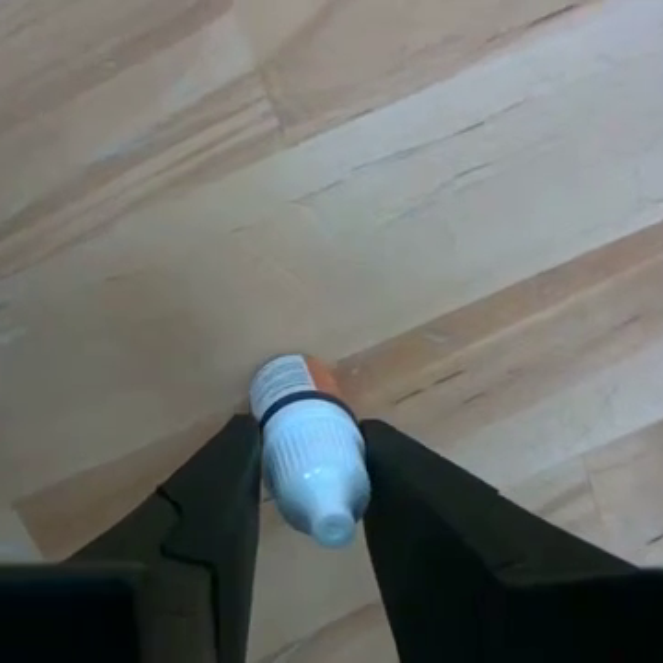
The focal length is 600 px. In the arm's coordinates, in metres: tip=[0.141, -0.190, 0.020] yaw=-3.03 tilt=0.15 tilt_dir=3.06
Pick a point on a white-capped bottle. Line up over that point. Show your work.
White-capped bottle: at (315, 468)
Going straight down, the gripper lands at: (308, 441)
Error right in the image ~ -0.003 m
Error up in the image ~ 0.007 m (measured in the arm's xy plane; from this camera angle, the point appears below the landing spot)
Image right, in the arm's axes = (cos(yaw), sin(yaw)) = (cos(-3.03), sin(-3.03)) = (-0.994, -0.111)
Image up, in the arm's axes = (-sin(yaw), cos(yaw)) = (0.111, -0.994)
Move = error right * image right + error up * image up = -0.003 * (-0.994, -0.111) + 0.007 * (0.111, -0.994) = (0.004, -0.007) m
Target = tip + move = (0.141, -0.190) + (0.004, -0.007) = (0.145, -0.197) m
Length of the move = sqrt(0.004**2 + (-0.007)**2) = 0.008 m
Lined up already (within 0.02 m)? 0.008 < 0.02, so yes
